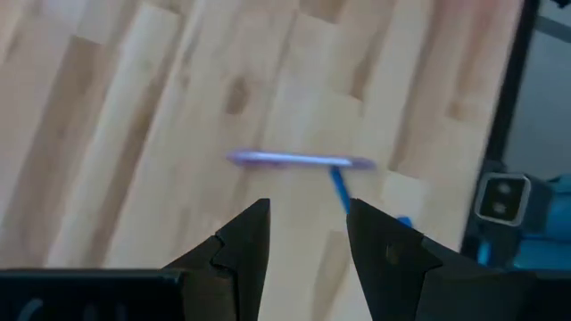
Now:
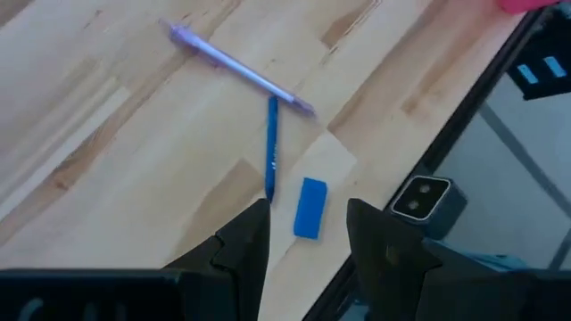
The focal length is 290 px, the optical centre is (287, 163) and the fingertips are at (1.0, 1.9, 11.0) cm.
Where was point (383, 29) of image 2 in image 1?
[399, 55]
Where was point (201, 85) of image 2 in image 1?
[272, 187]
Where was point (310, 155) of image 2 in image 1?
[384, 199]
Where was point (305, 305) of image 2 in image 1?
out of view
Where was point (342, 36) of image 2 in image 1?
[366, 82]
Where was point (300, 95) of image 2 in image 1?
[353, 154]
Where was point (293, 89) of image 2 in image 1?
[345, 153]
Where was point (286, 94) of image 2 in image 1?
[342, 160]
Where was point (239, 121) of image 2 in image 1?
[314, 200]
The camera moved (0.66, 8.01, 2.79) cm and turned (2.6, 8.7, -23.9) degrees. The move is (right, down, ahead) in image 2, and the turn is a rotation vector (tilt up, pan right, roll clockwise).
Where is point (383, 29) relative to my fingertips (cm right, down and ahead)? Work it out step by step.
Match in image 1: (399, 55)
Lens distortion: small
Corrected for the turn = (399, 55) rotated by (-2.6, -8.7, 23.9) degrees = (380, 117)
Disparity in y = 117 − 29 = 88 px
Pixels from centre = 117 − 163 = -46 px
Depth = (focal length × move down − pixels from centre × move ahead) ÷ disparity = (290 × 8.01 − (-46) × 2.79) ÷ 88 = (2322.9 − (-128.34)) ÷ 88 = 2451.24 ÷ 88 = 27.9 cm
Right of the camera = (x − centre x) × depth ÷ focal length = (383 − 287) × 27.9 ÷ 290 = 9.2 cm
Down from the camera = (y − centre y) × depth ÷ focal length = (29 − 163) × 27.9 ÷ 290 = -12.9 cm
Offset = (right, down, depth) − fingertips = (9.2, -12.9, 27.9) − (1.0, 1.9, 11.0) = (8.2, -14.8, 16.9) cm
Would the fingertips close on that exact spot? no
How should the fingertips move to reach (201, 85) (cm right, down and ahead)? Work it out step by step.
Match in image 1: (272, 187)
Lens distortion: small
Corrected for the turn = (272, 187) rotated by (-2.6, -8.7, 23.9) degrees = (217, 183)
Disparity in y = 183 − 85 = 98 px
Pixels from centre = 183 − 163 = 20 px
Depth = (focal length × move down − pixels from centre × move ahead) ÷ disparity = (290 × 8.01 − 20 × 2.79) ÷ 98 = (2322.9 − 55.8) ÷ 98 = 2267.1 ÷ 98 = 23.1 cm
Right of the camera = (x − centre x) × depth ÷ focal length = (201 − 287) × 23.1 ÷ 290 = -6.9 cm
Down from the camera = (y − centre y) × depth ÷ focal length = (85 − 163) × 23.1 ÷ 290 = -6.2 cm
Offset = (right, down, depth) − fingertips = (-6.9, -6.2, 23.1) − (1.0, 1.9, 11.0) = (-7.9, -8.1, 12.1) cm
Would the fingertips close on that exact spot? no
